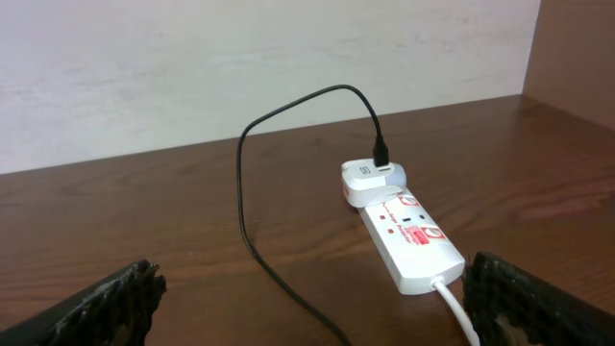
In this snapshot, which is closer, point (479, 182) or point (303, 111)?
point (479, 182)

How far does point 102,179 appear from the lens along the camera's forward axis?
51.7 cm

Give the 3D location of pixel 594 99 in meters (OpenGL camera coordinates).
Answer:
(0.484, 0.120, -0.516)

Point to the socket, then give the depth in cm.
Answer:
[408, 235], 30.2 cm

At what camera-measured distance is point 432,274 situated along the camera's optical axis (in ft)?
0.867

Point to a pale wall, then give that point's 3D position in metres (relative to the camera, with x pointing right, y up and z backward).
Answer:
(269,66), at (-0.062, 0.184, -0.549)

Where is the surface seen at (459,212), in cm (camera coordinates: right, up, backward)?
(18.0, -4.8, -36.0)

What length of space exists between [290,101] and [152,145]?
274 mm

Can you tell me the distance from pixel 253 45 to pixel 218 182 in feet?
0.787

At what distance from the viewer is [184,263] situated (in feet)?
1.090

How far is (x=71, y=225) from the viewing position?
1.358ft

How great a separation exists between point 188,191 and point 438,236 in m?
0.338

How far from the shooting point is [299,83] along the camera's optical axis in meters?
0.570

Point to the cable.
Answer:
(241, 219)

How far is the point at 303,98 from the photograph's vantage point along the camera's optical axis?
0.576m

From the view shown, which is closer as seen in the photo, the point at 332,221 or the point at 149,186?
the point at 332,221

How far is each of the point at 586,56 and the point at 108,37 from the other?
0.784 meters

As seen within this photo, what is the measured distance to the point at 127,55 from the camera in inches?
19.89

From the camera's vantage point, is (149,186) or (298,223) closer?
(298,223)

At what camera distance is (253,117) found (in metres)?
0.590
